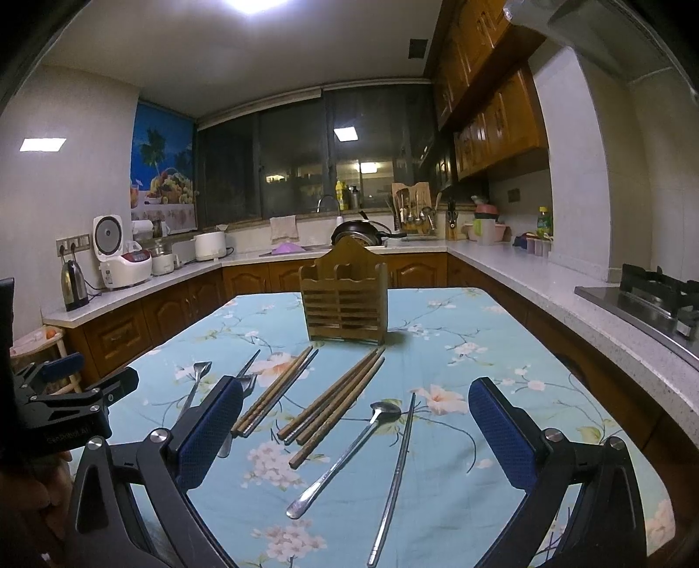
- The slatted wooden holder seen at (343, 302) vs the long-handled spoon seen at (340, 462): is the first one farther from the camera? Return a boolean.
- true
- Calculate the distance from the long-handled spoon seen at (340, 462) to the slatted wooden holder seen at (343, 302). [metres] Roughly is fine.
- Estimated: 0.3 m.
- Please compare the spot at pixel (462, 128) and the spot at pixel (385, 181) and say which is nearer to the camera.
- That's the spot at pixel (462, 128).
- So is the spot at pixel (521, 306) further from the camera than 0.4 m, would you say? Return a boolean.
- true
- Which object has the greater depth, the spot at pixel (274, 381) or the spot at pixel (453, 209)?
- It's the spot at pixel (453, 209).
